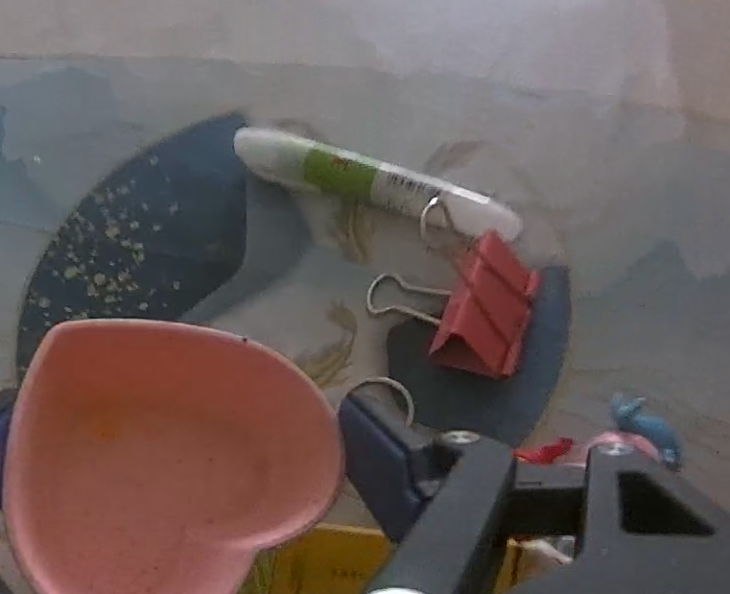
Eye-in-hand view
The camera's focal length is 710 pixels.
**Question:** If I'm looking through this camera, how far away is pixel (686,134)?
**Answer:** 334 millimeters, roughly.

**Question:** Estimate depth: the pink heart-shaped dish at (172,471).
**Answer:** Depth: 127 millimeters.

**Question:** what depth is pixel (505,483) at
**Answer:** That's 90 millimeters.

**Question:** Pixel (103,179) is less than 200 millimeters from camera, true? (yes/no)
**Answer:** No

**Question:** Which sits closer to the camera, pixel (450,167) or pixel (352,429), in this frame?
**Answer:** Pixel (352,429) sits closer.

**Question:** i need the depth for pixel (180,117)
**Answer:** It's roughly 373 millimeters from the lens.

